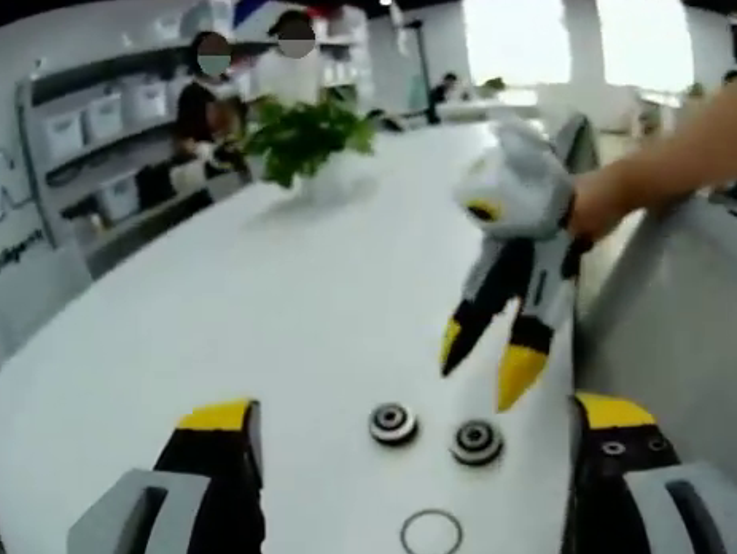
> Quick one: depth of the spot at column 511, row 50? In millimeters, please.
About 3808 mm from the camera.
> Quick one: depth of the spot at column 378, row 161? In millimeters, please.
About 1224 mm from the camera.
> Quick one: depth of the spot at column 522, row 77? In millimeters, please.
About 3946 mm from the camera.
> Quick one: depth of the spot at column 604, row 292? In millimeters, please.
About 301 mm from the camera.
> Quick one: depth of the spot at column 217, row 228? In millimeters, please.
About 940 mm from the camera.
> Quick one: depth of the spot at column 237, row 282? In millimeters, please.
About 609 mm from the camera.
